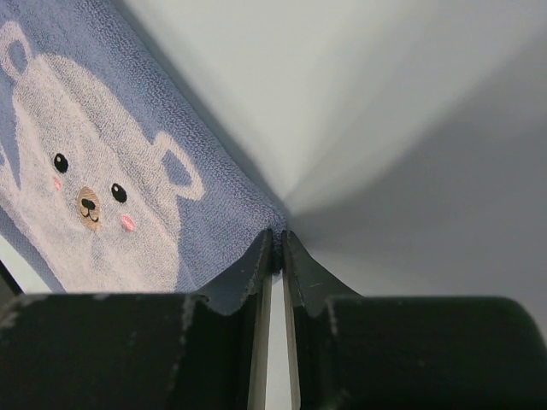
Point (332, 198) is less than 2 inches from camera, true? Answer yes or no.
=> no
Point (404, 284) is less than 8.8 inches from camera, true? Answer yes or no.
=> yes
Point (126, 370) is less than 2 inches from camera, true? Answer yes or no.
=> yes
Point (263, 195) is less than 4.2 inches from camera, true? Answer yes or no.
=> no
